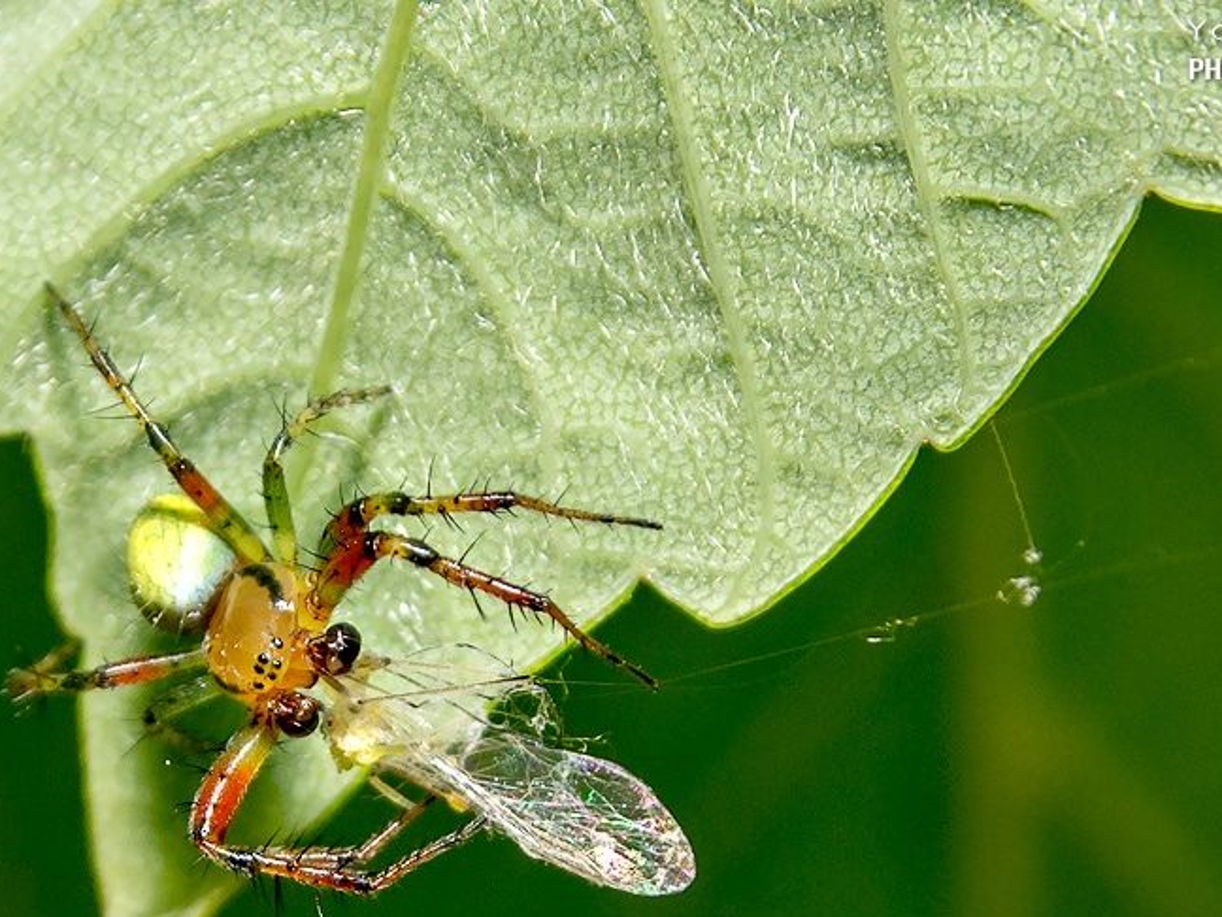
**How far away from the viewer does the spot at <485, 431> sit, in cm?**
The depth is 3.3 centimeters.

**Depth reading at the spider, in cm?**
3.9 centimeters from the camera.

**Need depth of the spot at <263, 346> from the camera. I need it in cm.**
3.2 centimeters or so.

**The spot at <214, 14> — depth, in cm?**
3.1 centimeters, roughly.

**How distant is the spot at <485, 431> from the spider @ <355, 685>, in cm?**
Close to 0.8 centimeters.

